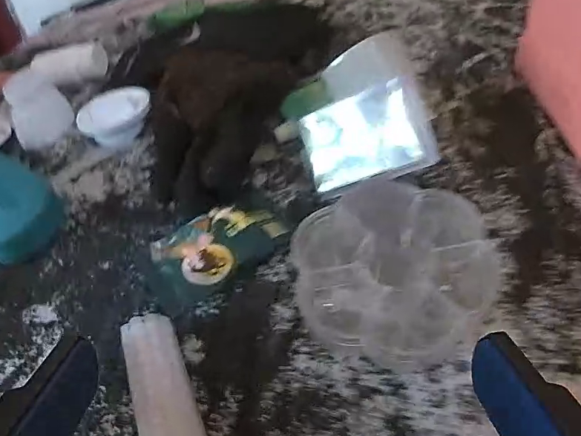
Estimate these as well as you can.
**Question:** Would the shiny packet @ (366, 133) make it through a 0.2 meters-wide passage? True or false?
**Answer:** true

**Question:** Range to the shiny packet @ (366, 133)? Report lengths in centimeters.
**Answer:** Around 25.2 centimeters.

